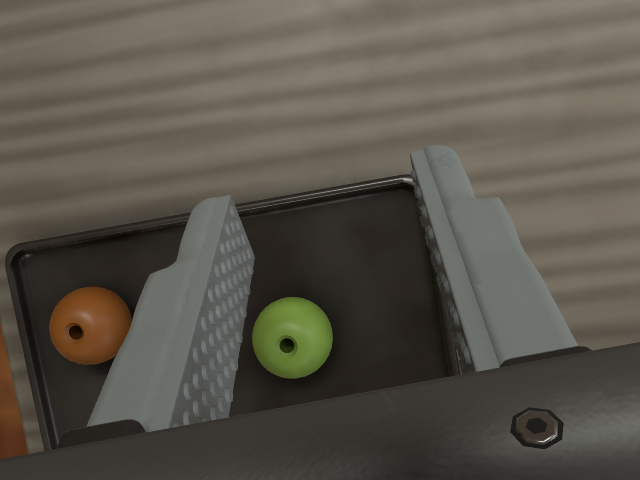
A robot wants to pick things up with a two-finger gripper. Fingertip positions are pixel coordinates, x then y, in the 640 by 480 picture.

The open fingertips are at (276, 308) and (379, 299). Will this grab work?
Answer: No

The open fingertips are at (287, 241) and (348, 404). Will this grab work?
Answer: Yes

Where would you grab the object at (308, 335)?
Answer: [[244, 294], [351, 367]]

